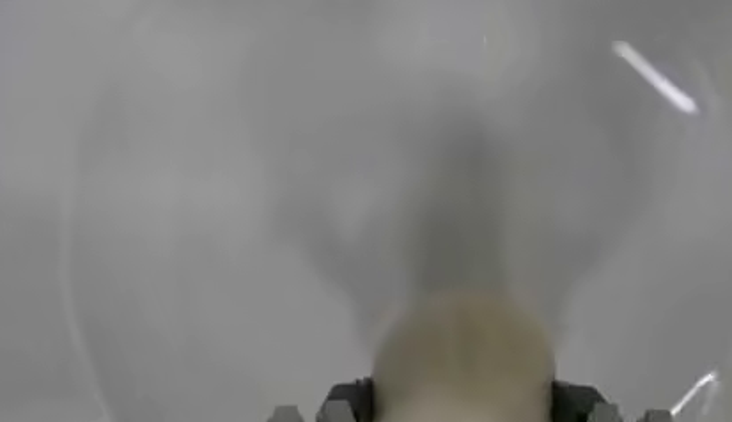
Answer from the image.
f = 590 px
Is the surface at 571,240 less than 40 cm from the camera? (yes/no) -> yes
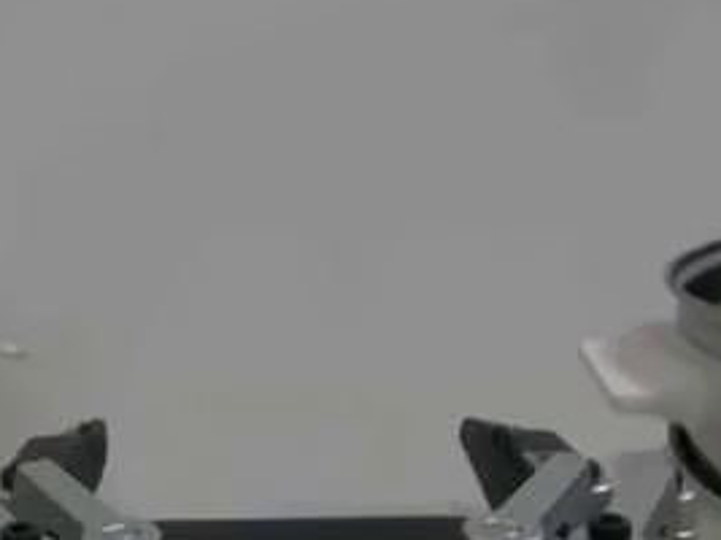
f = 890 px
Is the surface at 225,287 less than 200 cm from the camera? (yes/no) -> yes
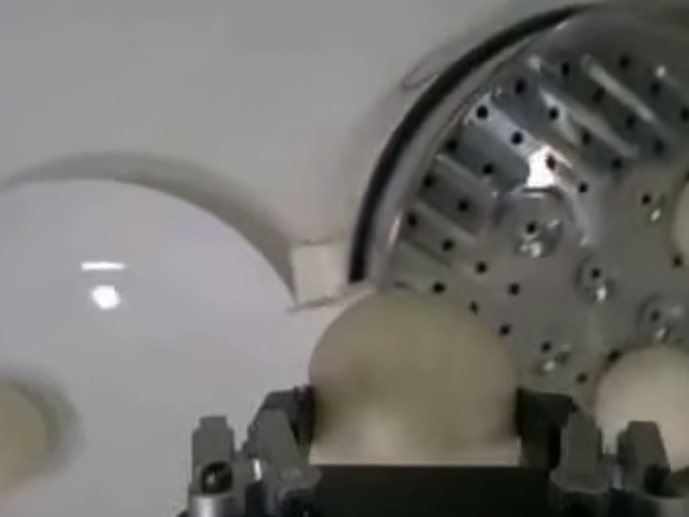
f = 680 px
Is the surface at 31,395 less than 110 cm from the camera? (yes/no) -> yes
